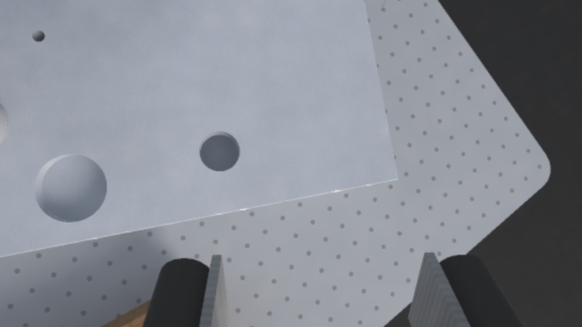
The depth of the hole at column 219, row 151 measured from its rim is 14 millimetres.
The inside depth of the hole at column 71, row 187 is 7 millimetres.
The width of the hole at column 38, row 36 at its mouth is 5 millimetres.
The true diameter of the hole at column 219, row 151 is 18 millimetres.
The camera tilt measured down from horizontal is 78 deg.
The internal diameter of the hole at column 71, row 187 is 29 millimetres.
